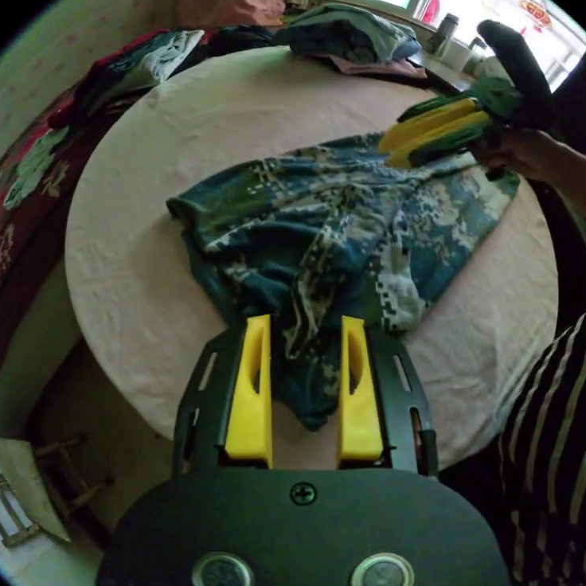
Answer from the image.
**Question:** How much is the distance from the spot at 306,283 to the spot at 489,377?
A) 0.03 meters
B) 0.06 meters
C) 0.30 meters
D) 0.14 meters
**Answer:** C)

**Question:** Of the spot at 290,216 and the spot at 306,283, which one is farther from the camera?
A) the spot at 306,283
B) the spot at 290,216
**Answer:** B)

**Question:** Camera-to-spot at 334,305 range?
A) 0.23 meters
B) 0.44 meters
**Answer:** A)

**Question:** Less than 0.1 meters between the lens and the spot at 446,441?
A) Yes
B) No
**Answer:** B)

